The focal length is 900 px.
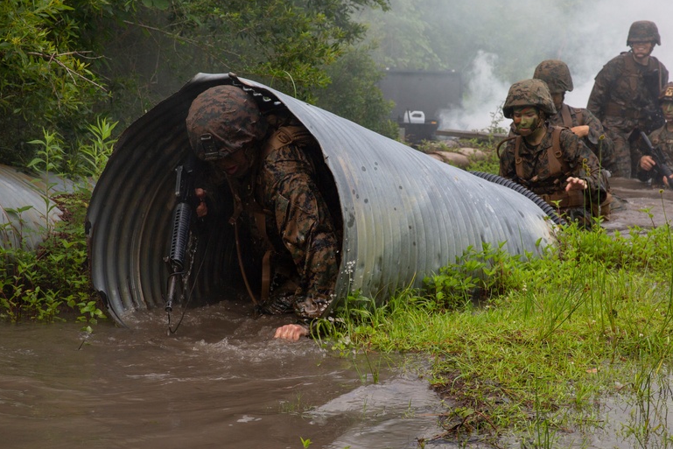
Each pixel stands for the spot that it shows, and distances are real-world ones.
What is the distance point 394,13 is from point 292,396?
30.8m

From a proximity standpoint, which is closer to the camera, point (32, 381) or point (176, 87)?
point (32, 381)

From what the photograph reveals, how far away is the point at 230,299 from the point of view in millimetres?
6712

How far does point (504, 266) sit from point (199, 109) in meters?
2.18

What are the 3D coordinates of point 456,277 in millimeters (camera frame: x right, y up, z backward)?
(760, -333, -5690)

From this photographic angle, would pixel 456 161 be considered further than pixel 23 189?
Yes

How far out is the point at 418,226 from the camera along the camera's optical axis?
222 inches

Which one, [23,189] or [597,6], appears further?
[597,6]

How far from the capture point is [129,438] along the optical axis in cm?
356

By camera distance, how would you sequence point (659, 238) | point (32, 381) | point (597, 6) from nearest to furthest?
point (32, 381) → point (659, 238) → point (597, 6)

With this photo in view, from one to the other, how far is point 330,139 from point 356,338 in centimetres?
117

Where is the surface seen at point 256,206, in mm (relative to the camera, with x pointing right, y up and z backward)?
(-521, 114, -5917)

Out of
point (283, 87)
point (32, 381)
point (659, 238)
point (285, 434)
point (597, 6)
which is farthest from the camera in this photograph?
point (597, 6)

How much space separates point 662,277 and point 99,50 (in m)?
5.38

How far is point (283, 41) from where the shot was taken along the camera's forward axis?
9779 mm

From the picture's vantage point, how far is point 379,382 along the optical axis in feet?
14.0

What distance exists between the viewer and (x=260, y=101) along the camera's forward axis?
19.0ft

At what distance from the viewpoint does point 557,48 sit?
36279 millimetres

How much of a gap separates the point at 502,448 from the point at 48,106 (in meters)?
4.89

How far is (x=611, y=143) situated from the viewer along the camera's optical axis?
38.2ft

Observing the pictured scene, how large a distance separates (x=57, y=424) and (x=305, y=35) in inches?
261

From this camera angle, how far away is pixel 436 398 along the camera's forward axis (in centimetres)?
395

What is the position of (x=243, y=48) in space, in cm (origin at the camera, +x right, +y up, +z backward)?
(-118, 224, -1151)
